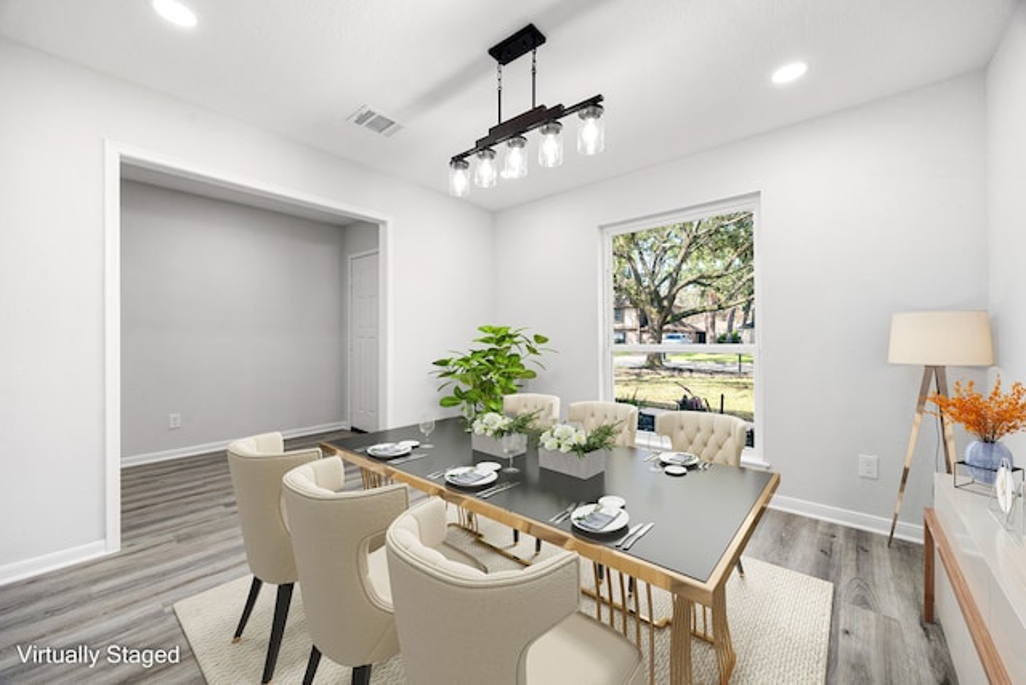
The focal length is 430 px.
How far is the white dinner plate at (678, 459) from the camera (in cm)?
192.0
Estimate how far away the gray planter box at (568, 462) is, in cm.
176.2
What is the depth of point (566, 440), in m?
1.742
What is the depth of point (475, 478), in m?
1.726
